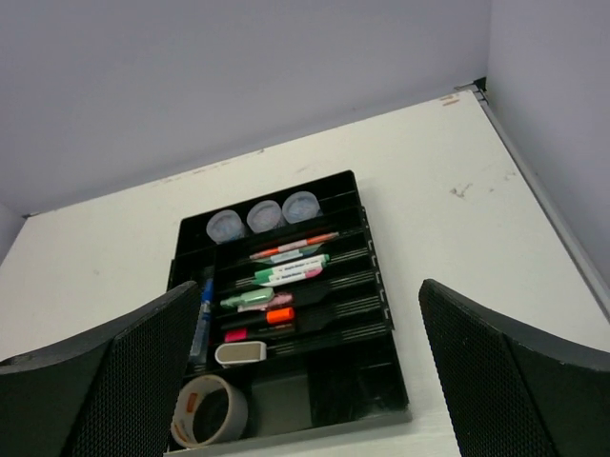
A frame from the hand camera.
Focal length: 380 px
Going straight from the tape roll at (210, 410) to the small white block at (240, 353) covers 8.8 cm.
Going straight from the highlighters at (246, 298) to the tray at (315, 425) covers 20.1 cm.
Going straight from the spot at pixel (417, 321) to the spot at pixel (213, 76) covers 58.2 cm.
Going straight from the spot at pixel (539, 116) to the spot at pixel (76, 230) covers 95.2 cm.
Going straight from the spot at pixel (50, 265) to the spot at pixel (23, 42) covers 43.8 cm.
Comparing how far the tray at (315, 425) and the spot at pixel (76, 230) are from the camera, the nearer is the tray at (315, 425).
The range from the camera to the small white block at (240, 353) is 49.8 cm.
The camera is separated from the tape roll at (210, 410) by 49.9 cm.
